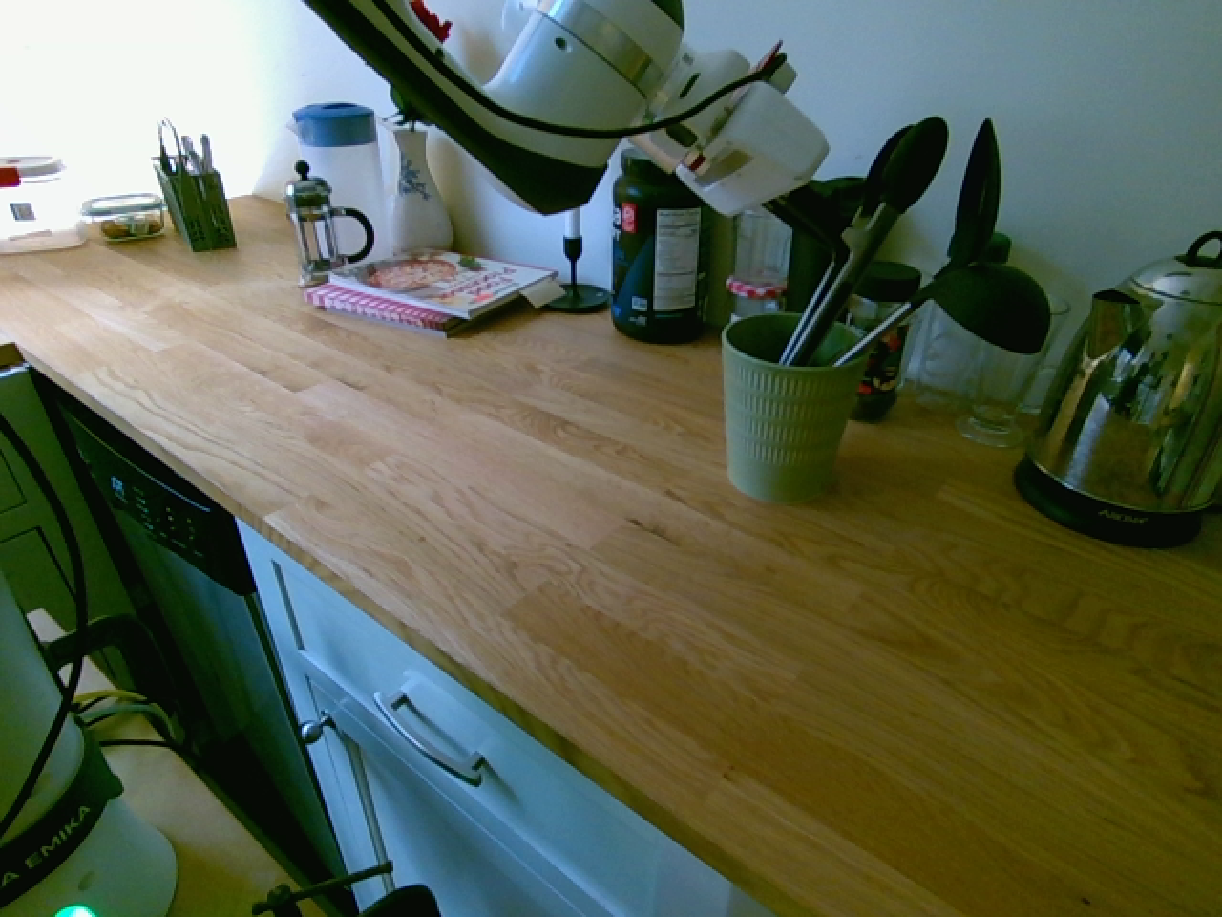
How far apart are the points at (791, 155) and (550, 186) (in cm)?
17.5
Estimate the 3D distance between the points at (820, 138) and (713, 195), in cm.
16.9
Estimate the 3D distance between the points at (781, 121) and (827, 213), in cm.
12.2
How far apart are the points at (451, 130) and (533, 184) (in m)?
0.063
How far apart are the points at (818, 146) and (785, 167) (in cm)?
2.8
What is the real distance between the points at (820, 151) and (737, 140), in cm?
6.1
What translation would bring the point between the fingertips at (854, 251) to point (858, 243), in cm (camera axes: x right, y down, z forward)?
0.0, -0.4, -0.9
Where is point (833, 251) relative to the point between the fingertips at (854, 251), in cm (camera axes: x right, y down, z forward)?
-1.9, 0.0, 0.0
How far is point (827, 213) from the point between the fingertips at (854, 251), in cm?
4.7
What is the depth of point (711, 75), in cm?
53.8
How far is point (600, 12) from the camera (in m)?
0.469
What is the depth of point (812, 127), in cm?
53.3
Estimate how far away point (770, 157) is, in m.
0.534
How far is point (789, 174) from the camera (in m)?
0.540
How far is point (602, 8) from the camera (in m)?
0.468
